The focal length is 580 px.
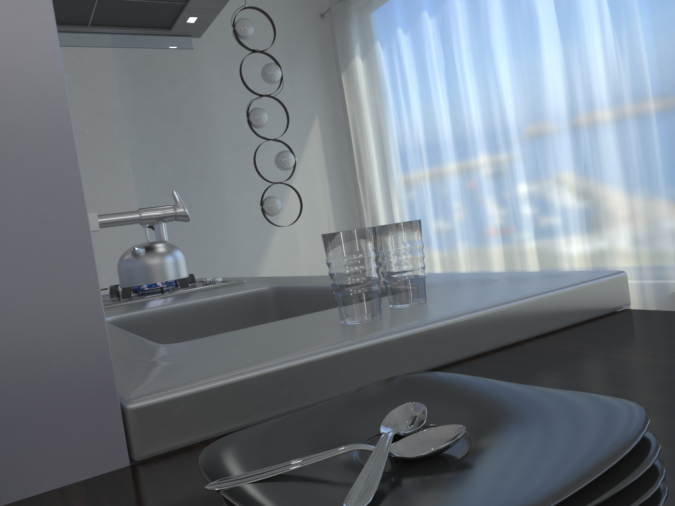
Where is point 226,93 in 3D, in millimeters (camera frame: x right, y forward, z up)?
(-959, 5045, 1374)

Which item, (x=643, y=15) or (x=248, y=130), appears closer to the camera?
(x=643, y=15)

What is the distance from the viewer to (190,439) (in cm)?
54

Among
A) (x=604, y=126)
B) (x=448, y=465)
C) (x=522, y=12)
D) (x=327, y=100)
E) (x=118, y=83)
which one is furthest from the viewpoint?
(x=327, y=100)

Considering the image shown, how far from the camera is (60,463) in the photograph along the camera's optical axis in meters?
0.49

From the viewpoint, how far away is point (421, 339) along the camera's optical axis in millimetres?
675

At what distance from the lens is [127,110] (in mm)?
4640

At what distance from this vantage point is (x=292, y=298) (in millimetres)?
1567

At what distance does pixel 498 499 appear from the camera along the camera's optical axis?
26 centimetres

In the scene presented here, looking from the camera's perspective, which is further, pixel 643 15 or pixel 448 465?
pixel 643 15

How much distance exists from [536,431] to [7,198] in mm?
435

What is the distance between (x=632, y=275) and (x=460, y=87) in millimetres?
1776

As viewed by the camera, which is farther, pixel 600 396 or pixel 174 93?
pixel 174 93

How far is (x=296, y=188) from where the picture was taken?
5337 mm

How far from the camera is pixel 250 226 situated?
5.10 meters

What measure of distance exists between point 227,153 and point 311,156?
2.65 feet

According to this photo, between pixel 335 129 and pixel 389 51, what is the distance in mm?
1066

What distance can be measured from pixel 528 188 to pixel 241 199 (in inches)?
97.4

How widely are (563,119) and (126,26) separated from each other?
240 cm

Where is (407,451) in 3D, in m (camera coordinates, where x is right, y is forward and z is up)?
(0.04, 0.35, -0.12)

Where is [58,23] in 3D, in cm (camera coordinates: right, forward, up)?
(-114, 238, 94)

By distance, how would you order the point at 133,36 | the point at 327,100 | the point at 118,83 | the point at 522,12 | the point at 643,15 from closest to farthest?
1. the point at 133,36
2. the point at 643,15
3. the point at 522,12
4. the point at 118,83
5. the point at 327,100

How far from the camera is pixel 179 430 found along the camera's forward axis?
1.76 feet
